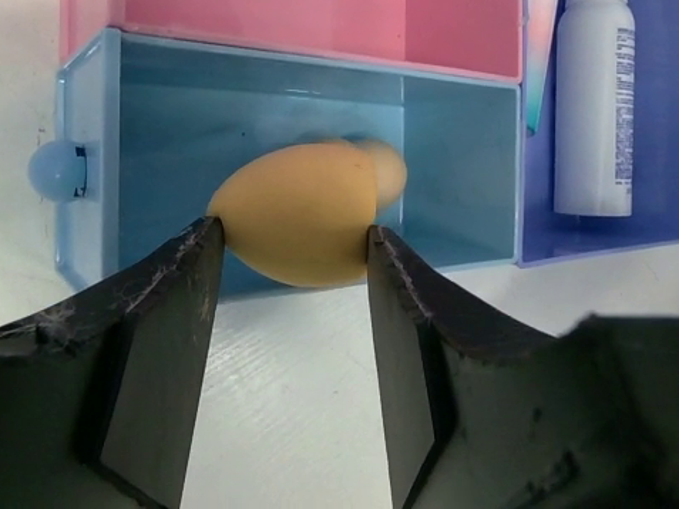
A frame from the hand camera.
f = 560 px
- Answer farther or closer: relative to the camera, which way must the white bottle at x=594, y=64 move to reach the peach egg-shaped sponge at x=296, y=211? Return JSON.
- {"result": "closer"}
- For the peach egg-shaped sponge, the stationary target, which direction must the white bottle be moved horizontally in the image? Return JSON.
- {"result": "left"}
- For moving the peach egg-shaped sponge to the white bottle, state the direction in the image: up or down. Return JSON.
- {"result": "up"}
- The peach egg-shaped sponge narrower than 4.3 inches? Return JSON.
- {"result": true}
